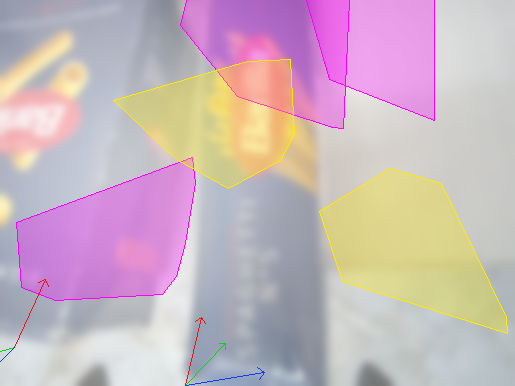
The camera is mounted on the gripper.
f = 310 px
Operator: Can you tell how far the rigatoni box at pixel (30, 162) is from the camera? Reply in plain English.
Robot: The estimated depth of the rigatoni box at pixel (30, 162) from the camera is 0.162 m.
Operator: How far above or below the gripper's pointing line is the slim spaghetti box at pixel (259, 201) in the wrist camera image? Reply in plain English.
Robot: The up/down offset of the slim spaghetti box at pixel (259, 201) from the tool axis, in the end effector's frame, is 0.021 m up.
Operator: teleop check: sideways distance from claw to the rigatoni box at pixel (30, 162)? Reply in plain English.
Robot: I need to move sideways to line up with the rigatoni box at pixel (30, 162), and the move is 0.109 m to the left.
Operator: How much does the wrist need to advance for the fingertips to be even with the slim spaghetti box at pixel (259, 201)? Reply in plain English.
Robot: Ignoring sideways offset, the slim spaghetti box at pixel (259, 201) is ahead of the fingertips along the approach axis by 0.078 m.
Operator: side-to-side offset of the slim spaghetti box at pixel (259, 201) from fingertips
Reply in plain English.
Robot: The TCP must translate sideways to align with the slim spaghetti box at pixel (259, 201), by 0.012 m to the right.
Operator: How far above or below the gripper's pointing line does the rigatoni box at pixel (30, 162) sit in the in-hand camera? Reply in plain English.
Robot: The up/down offset of the rigatoni box at pixel (30, 162) from the tool axis, in the end effector's frame, is 0.035 m up.
